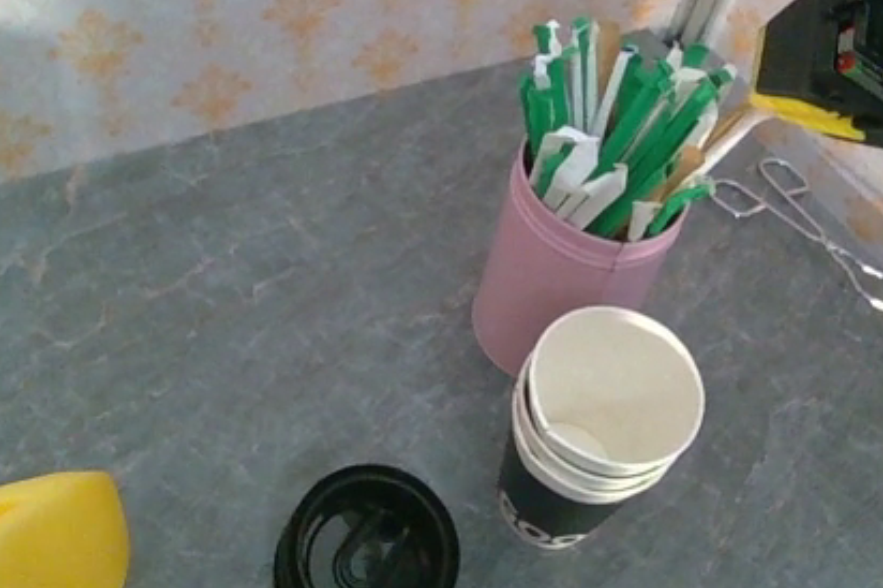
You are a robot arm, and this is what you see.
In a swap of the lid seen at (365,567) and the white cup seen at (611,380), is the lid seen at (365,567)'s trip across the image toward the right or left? Right
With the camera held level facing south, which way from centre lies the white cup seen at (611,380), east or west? West
